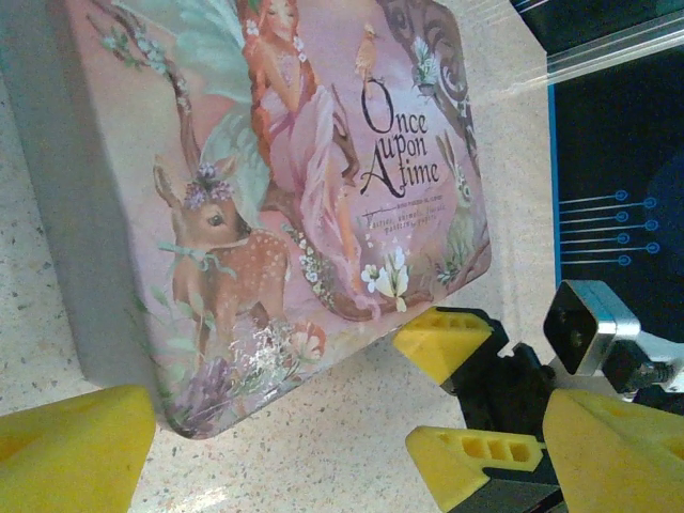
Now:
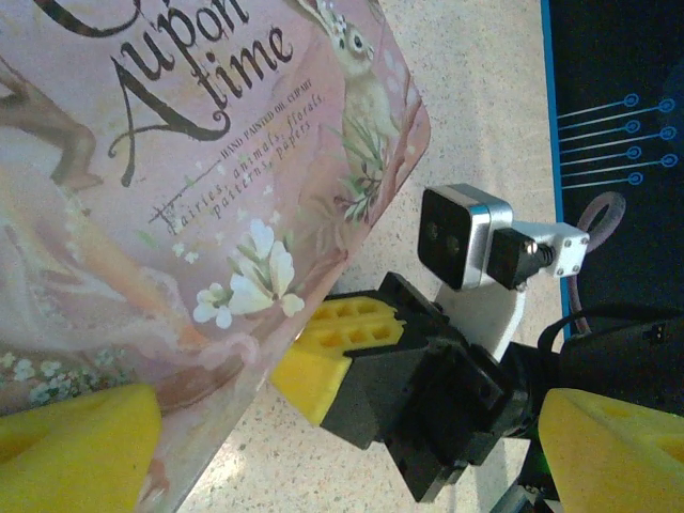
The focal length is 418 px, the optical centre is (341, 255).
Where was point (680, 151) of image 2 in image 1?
[661, 240]
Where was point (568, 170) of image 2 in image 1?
[566, 248]
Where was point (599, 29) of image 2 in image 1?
[595, 136]
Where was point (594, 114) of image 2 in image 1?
[590, 204]
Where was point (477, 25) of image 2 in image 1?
[501, 122]
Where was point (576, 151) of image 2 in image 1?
[574, 232]
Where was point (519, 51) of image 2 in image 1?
[531, 146]
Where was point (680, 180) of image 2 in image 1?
[661, 264]
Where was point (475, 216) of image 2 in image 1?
moved
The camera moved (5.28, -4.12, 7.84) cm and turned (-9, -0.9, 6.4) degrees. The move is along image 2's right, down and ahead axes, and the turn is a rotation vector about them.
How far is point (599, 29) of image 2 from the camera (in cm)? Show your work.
Same point in image 1: (595, 136)
Lens distortion: small
Corrected for the turn = (595, 136) rotated by (9, 0.9, -6.4) degrees = (602, 29)
Shift in x = 602 − 599 = 3 px, too small to triangulate
Depth ≈ 60.0 cm
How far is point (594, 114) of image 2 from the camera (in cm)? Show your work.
Same point in image 1: (590, 204)
Lens distortion: small
Corrected for the turn = (590, 204) rotated by (9, 0.9, -6.4) degrees = (597, 105)
Shift in y = 105 − 114 = -9 px, too small to triangulate
Depth ≈ 61.2 cm
